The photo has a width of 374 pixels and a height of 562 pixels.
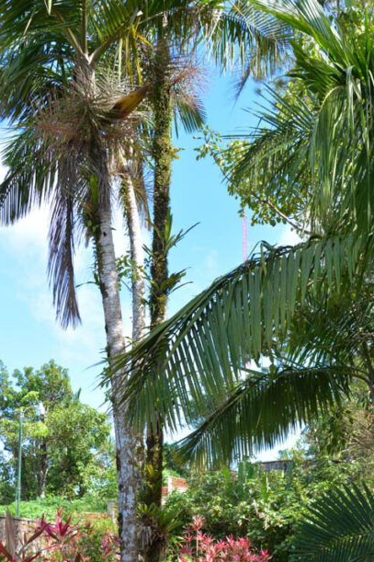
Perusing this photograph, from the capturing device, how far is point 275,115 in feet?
17.1

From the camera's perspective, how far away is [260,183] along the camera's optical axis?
22.8 feet

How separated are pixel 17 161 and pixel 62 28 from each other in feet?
7.13

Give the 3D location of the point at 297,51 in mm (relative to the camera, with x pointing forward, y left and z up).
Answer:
(4242, -655, 1351)

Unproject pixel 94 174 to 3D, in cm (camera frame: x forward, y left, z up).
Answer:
(575, 74, 84)

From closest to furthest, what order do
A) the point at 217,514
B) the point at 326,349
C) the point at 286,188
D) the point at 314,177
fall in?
1. the point at 314,177
2. the point at 326,349
3. the point at 286,188
4. the point at 217,514

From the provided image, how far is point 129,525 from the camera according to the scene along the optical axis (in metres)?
4.96

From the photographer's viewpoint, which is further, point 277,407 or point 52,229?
point 52,229

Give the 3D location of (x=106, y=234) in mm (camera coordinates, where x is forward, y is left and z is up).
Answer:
(5719, 643, 368)

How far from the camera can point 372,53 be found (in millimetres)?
4185

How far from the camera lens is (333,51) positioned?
4.22 meters

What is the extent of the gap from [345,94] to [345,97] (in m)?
0.03

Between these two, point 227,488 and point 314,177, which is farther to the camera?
point 227,488

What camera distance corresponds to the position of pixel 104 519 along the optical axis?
1175cm

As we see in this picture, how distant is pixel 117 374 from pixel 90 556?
1.92 meters

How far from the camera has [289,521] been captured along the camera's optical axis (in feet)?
33.7

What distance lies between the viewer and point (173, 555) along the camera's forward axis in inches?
395

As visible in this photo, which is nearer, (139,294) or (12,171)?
(139,294)

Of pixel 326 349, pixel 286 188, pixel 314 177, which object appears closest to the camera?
pixel 314 177

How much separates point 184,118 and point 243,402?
4.28 meters

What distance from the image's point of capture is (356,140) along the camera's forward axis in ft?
13.1

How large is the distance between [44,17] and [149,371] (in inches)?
116

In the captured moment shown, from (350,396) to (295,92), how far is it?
3.74 metres
